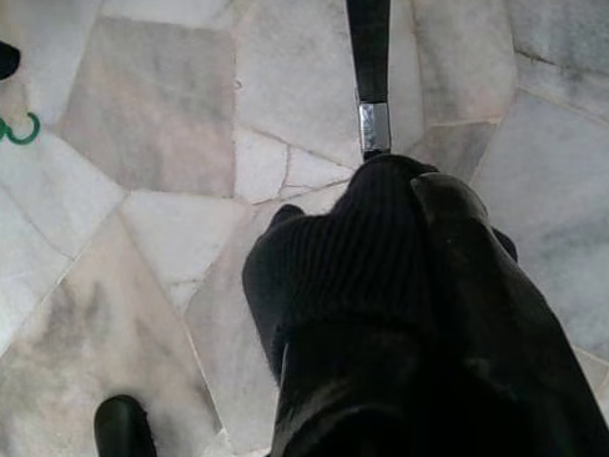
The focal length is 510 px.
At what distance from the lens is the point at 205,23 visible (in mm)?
725

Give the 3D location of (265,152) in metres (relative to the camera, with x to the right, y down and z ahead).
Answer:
(-0.053, -0.103, 0.689)

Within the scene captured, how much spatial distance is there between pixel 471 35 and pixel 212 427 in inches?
24.37

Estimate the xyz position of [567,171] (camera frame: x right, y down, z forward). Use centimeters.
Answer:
(33.8, -7.3, 62.9)

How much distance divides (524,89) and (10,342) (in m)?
0.775

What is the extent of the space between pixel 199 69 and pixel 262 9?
0.413ft

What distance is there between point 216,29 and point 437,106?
0.335 metres

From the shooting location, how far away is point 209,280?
684 mm

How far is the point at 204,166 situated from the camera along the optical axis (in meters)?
0.702

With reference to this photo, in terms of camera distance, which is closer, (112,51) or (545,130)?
(545,130)

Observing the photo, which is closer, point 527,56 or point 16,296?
point 527,56

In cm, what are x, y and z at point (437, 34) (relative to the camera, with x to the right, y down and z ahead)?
(18.2, -26.6, 66.9)

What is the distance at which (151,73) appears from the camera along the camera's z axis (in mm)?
731

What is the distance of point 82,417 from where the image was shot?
69.2 centimetres

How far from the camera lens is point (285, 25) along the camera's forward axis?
0.704 metres

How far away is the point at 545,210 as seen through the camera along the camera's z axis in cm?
62.8

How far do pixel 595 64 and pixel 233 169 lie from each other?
505mm

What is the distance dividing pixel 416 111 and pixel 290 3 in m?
0.242

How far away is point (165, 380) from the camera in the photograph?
680mm

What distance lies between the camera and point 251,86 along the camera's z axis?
70.3 cm
